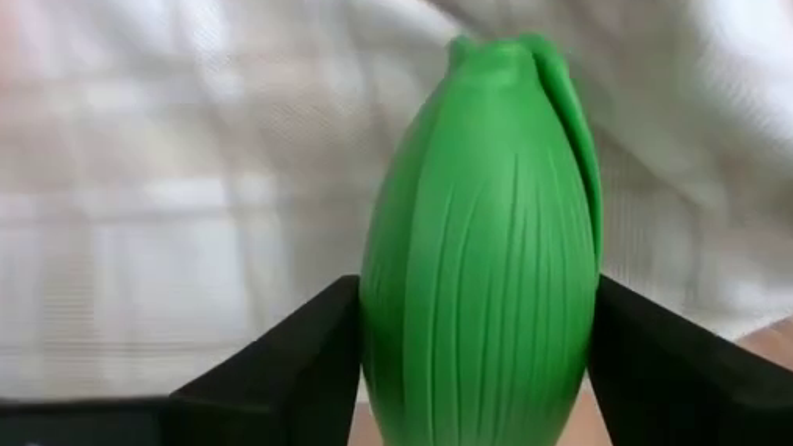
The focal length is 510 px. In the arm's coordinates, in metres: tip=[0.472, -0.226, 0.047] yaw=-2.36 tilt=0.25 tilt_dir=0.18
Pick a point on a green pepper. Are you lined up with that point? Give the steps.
Green pepper: pixel (482, 257)
Spot straight below the gripper: (479, 299)
Gap right in the picture ≈ 0.003 m
Gap up in the picture ≈ 0.019 m
Picture right, in the arm's axes = (cos(yaw), sin(yaw)) = (cos(-2.36), sin(-2.36)) = (-0.710, -0.704)
Picture up, in the arm's axes = (-sin(yaw), cos(yaw)) = (0.704, -0.710)
Move = gap right × picture right + gap up × picture up = 0.003 × (-0.710, -0.704) + 0.019 × (0.704, -0.710) = (0.011, -0.016) m
New position = tip + move = (0.472, -0.226) + (0.011, -0.016) = (0.483, -0.242) m
Length of the move = √(0.011² + (-0.016)²) = 0.019 m
Lined up (within 0.02 m)? 0.019 < 0.02, so yes
